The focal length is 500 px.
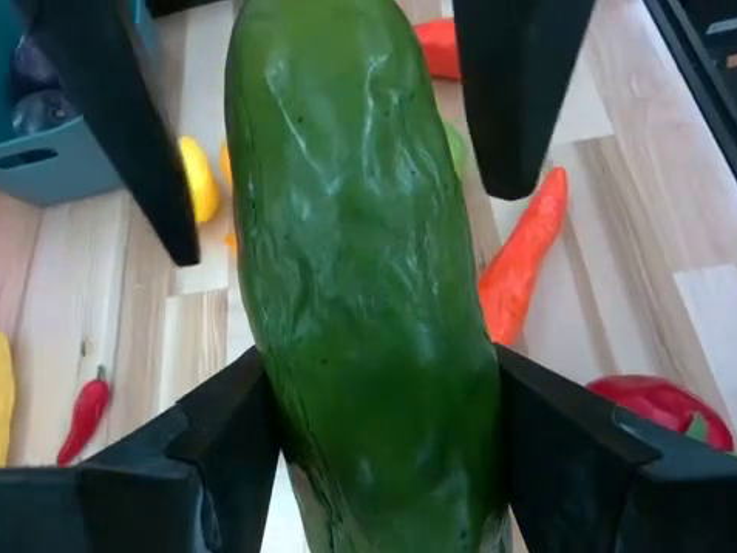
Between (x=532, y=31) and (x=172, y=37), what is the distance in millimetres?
450

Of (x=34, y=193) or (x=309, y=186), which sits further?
(x=34, y=193)

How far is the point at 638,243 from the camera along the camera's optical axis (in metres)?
0.299

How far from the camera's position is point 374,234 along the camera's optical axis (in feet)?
0.249

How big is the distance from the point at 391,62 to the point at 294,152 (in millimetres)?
19

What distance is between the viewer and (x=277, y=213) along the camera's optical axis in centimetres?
7.6

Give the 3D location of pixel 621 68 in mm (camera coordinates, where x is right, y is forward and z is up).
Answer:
(173, 355, 143)

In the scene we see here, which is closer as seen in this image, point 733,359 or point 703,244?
point 733,359

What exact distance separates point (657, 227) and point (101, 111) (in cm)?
31.4

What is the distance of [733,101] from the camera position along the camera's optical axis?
0.327 m

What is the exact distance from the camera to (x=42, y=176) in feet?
1.116

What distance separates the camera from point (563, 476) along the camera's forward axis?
76mm

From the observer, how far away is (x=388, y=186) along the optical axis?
75 mm

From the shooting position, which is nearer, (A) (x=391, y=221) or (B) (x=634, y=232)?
(A) (x=391, y=221)

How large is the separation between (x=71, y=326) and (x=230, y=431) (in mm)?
319

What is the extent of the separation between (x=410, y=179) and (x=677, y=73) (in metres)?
0.358

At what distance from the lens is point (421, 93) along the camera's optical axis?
77 millimetres

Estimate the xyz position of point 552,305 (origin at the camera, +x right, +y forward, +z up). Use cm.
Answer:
(10.4, 29.1, -1.6)

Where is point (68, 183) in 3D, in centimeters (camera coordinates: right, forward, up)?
(-22.0, 35.2, 6.9)

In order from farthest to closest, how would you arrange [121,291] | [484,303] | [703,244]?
[121,291], [703,244], [484,303]

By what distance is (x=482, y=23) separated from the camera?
0.089m

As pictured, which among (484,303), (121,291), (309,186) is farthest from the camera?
(121,291)
